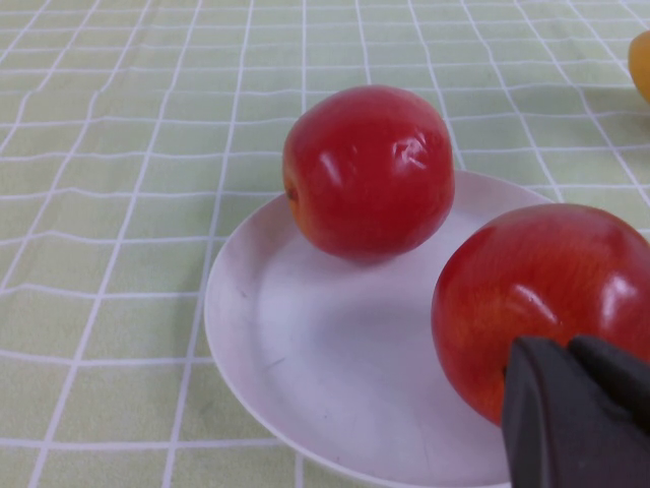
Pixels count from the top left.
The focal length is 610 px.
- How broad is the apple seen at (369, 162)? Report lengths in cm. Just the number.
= 7.3
